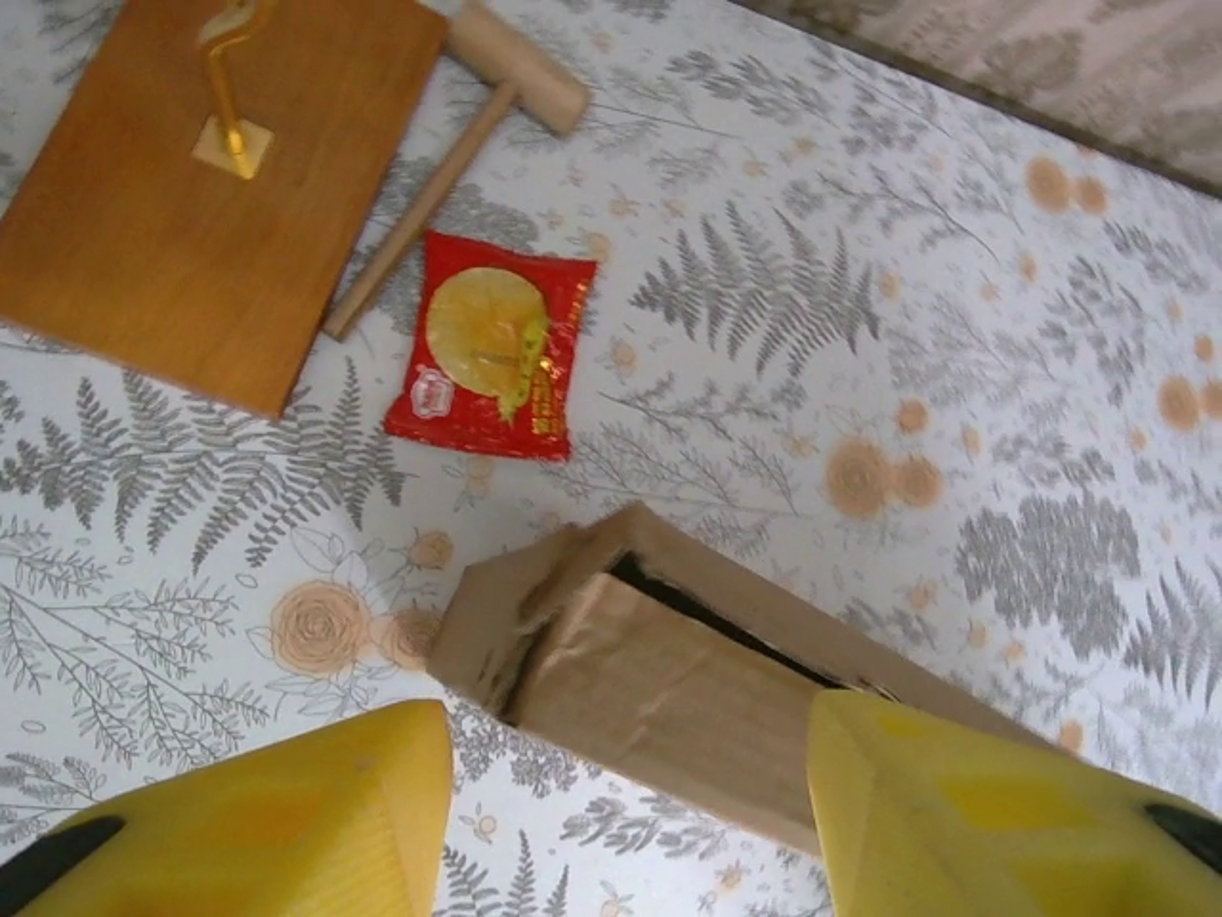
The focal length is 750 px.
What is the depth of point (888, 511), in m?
0.429
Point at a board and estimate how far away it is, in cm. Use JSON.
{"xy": [191, 211], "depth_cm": 30.9}
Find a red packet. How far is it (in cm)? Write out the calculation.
Location: (487, 344)
Edges: (474, 451), (510, 253)
Apparent size = sqrt((510 - 474)^2 + (451 - 253)^2) = 201 px
Real size: about 9.7 cm
Depth = focal length * real size / apparent size = 750 * 9.7 / 201 = 36.2 cm
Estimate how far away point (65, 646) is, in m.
0.290
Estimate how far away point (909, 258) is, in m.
0.457
